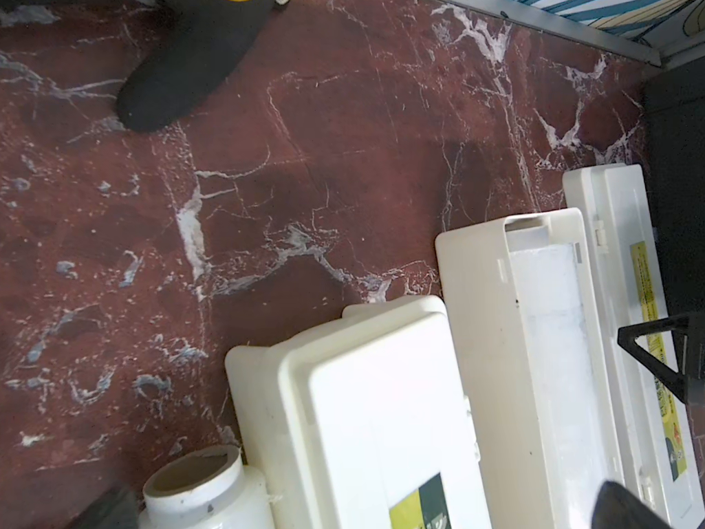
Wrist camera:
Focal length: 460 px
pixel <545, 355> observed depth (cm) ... 29.9
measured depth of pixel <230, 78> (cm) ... 25.5
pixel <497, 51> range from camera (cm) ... 39.2
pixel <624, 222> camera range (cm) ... 42.7
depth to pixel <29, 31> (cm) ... 20.4
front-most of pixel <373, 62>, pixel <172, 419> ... pixel <172, 419>
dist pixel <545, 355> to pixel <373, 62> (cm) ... 21.6
